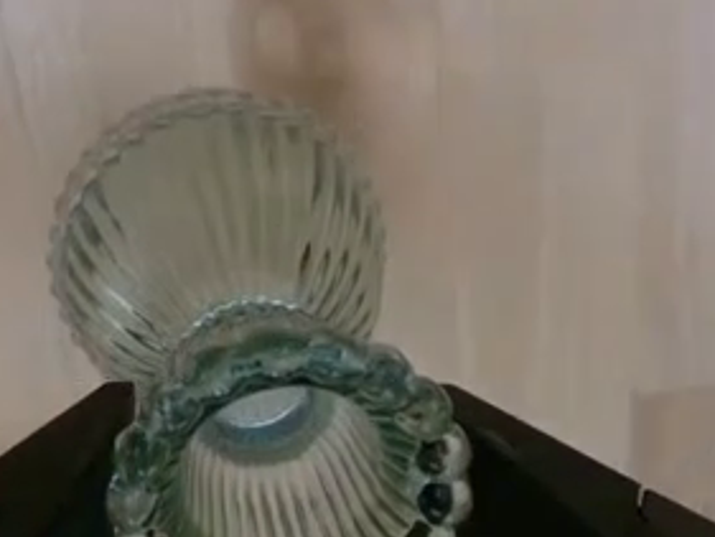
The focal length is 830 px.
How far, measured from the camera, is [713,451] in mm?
239

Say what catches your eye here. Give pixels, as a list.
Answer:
- ribbed clear glass candle holder [230,293]

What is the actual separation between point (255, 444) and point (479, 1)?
0.124 meters

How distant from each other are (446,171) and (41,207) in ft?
0.304

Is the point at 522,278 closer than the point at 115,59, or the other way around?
the point at 115,59

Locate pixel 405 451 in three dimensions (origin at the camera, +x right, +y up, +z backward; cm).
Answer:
(0.5, -2.1, -9.5)

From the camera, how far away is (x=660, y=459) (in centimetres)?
23.5

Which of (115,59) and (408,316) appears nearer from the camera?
(115,59)

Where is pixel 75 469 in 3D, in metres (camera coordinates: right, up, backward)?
(-0.027, -0.019, -0.074)

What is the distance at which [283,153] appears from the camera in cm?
11.7

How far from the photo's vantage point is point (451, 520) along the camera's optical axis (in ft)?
0.297

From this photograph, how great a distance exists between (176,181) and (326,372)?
0.041 meters

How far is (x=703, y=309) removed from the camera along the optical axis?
22.4cm

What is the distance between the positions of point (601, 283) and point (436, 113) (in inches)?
2.40

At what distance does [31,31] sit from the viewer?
164mm

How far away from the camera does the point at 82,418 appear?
87 mm

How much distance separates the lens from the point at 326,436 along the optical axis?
99 millimetres

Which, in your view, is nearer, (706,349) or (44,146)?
(44,146)
